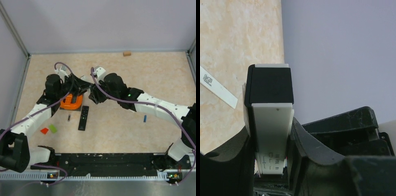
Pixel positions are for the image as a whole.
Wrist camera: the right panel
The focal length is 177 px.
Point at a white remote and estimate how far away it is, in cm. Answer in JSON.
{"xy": [269, 87], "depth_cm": 8.6}
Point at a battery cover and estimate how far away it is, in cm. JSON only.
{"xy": [214, 85], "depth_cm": 37.6}
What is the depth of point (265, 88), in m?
0.085
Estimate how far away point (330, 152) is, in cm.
7.7
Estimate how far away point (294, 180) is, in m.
0.096
